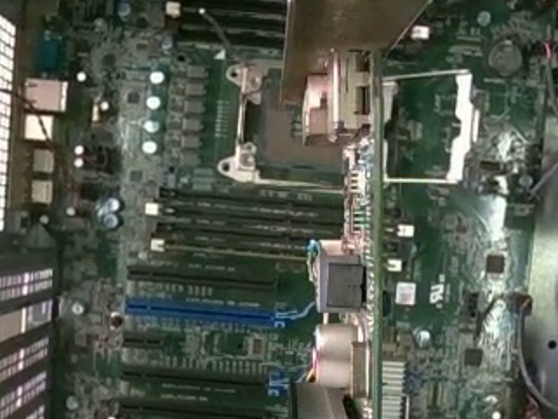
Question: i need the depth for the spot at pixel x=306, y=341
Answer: ~412 millimeters

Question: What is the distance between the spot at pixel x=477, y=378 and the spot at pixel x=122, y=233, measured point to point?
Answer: ~234 millimeters

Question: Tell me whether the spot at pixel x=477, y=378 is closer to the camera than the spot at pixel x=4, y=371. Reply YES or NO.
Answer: NO

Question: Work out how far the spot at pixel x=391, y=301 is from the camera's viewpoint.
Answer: ~413 millimeters

